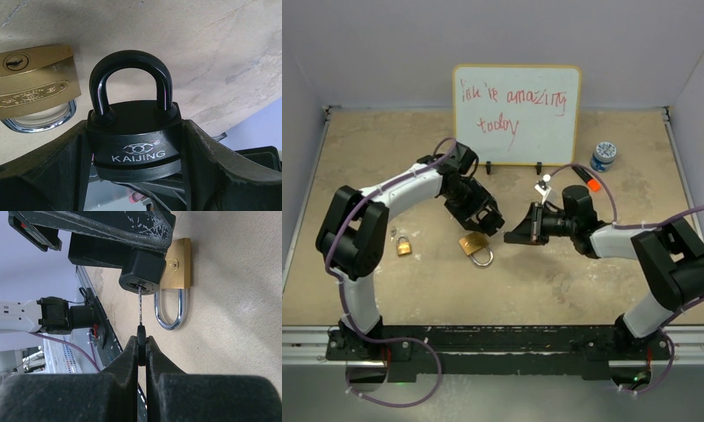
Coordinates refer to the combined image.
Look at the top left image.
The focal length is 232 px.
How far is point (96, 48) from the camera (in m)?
0.163
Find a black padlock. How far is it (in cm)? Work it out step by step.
Location: (137, 141)
Edge pixels: (89, 114), (181, 117)
Size in pixels = sqrt((181 - 89)^2 + (117 - 114)^2) = 92 px
Physical size: about 5.1 cm
Distance = focal length * physical size / size in pixels = 232 * 5.1 / 92 = 12.9 cm
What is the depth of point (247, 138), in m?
0.697
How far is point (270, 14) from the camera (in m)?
0.222
